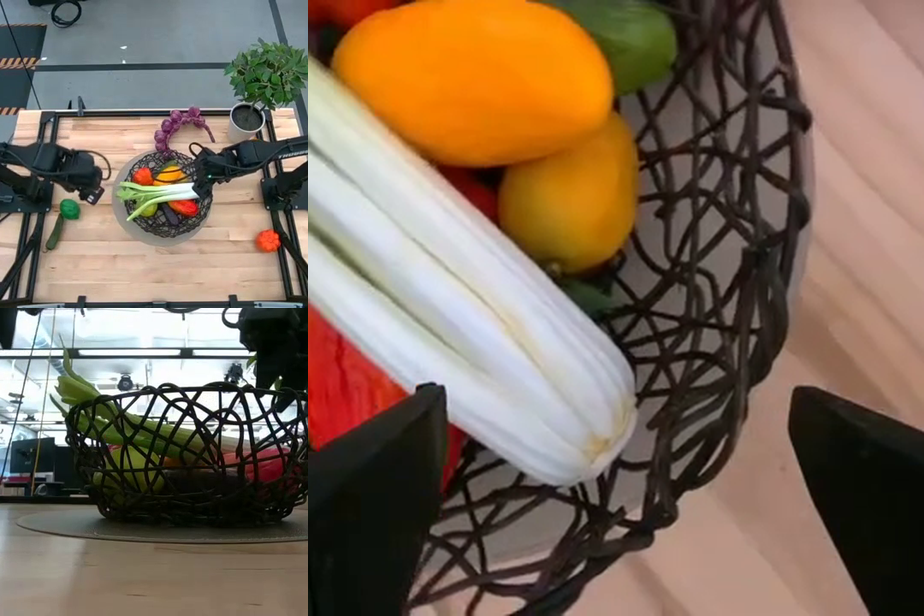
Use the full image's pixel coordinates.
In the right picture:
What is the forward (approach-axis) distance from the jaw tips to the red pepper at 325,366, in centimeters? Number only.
7.8
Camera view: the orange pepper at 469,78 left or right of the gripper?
left
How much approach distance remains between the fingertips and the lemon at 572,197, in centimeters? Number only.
10.7
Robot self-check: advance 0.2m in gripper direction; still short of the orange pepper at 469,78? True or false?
False
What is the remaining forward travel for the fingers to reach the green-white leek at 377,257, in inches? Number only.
2.9
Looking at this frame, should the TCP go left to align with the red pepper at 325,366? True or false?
True
